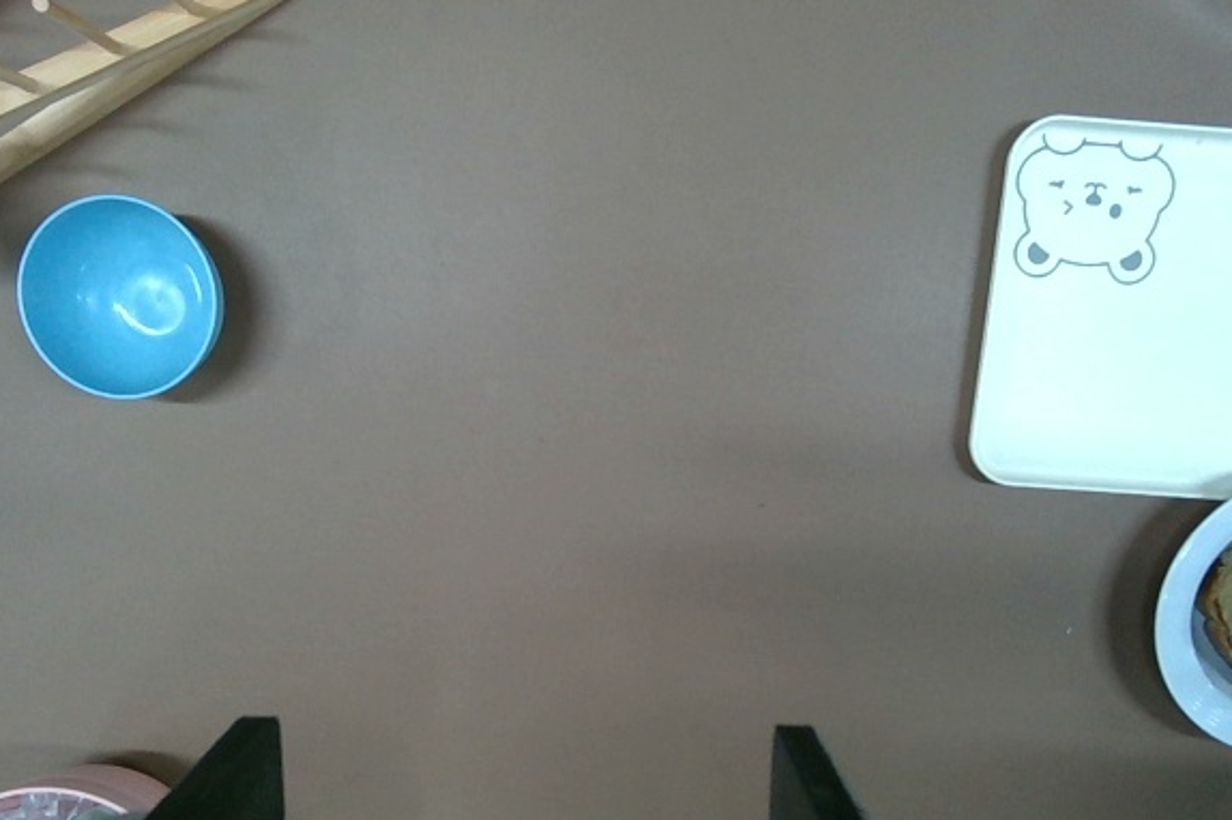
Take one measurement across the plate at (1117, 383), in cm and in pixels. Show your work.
Physical size ≈ 26.8 cm
Opposite edges: (1113, 490), (1139, 123)
Apparent size = sqrt((1139 - 1113)^2 + (490 - 123)^2) = 368 px
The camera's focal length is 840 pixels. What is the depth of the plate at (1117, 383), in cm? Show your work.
Depth = focal length * physical size / apparent size = 840 * 26.8 / 368 = 61.2 cm
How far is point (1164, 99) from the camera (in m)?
0.593
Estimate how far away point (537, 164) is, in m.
0.595
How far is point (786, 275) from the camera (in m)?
0.608
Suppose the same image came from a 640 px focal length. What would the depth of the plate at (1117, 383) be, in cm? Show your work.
Depth = focal length * physical size / apparent size = 640 * 26.8 / 368 = 46.6 cm
